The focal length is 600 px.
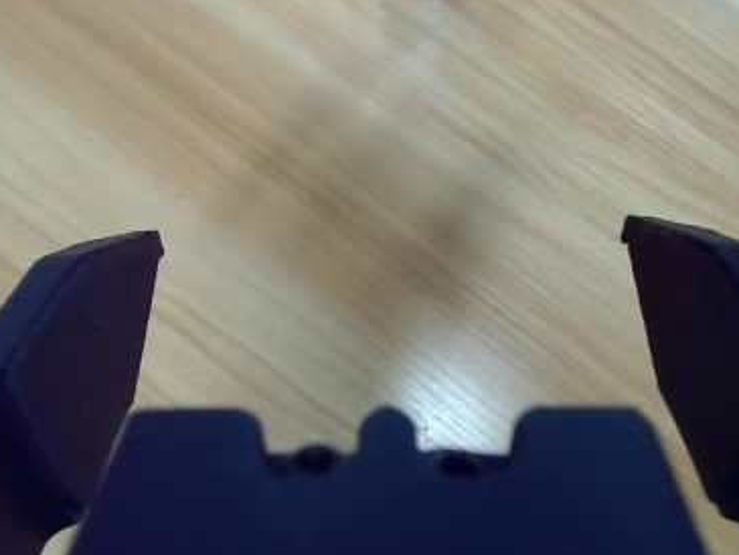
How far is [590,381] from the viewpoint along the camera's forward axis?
267 millimetres

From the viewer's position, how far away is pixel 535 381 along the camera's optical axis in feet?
0.88

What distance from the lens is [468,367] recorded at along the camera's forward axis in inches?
10.55

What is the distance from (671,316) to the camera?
0.10m

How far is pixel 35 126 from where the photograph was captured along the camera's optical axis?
27.8cm

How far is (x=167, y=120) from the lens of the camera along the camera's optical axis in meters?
0.28

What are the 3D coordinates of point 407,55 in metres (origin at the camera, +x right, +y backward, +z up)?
(0.018, -0.277, 0.103)

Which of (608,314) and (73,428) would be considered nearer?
(73,428)

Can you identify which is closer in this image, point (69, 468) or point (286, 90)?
point (69, 468)

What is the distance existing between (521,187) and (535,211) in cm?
1.3

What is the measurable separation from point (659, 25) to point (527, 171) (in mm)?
94

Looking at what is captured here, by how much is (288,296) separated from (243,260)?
26 mm

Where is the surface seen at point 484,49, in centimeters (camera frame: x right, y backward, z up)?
(5.4, -27.7, 10.6)

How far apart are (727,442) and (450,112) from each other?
0.709 ft

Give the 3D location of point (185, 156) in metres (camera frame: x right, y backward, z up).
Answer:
(-0.084, -0.276, 0.055)

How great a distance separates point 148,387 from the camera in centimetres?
27.0

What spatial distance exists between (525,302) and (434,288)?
0.136 feet

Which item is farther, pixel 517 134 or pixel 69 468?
pixel 517 134

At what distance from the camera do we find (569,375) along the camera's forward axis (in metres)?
0.27

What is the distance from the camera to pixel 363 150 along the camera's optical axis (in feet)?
0.90

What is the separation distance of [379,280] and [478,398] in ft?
0.22
